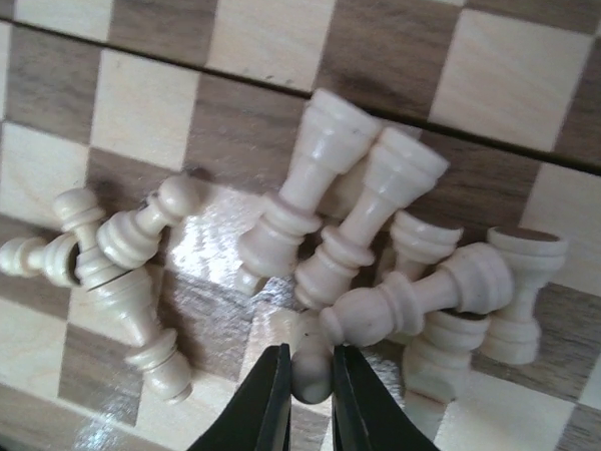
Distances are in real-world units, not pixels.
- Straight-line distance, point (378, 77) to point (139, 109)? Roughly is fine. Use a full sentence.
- The estimated distance from point (139, 109) to point (378, 77) is 7 centimeters.
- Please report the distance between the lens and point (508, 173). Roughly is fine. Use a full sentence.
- Relative to the camera, point (508, 173) sits at a depth of 10 centimeters.
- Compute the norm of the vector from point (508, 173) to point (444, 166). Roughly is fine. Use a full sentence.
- The distance from point (508, 173) to point (444, 166) is 2 centimeters.
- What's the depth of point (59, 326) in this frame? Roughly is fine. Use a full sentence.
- The camera sees point (59, 326) at a depth of 13 centimeters.
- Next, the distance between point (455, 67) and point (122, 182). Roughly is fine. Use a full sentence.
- The actual distance between point (455, 67) and point (122, 182) is close to 10 centimeters.
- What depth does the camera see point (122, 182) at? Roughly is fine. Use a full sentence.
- Point (122, 182) sits 12 centimeters from the camera.
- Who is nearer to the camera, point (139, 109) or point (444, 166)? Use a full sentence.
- Between point (139, 109) and point (444, 166), the one that comes first in depth is point (444, 166).
